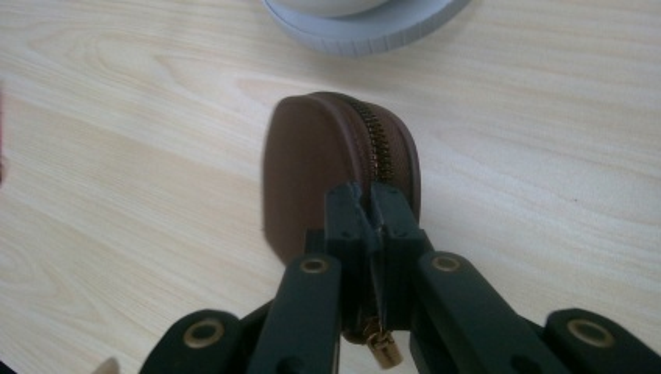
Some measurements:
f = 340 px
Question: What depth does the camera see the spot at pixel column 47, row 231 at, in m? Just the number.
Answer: 0.266

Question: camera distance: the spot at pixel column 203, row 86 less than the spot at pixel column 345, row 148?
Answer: no

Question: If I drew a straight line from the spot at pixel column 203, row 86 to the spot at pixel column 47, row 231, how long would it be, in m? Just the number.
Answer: 0.170

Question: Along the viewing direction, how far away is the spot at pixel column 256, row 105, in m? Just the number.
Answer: 0.239

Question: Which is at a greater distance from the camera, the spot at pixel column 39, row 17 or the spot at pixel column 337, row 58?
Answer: spot at pixel column 39, row 17

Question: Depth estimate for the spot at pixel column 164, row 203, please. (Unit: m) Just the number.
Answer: 0.242

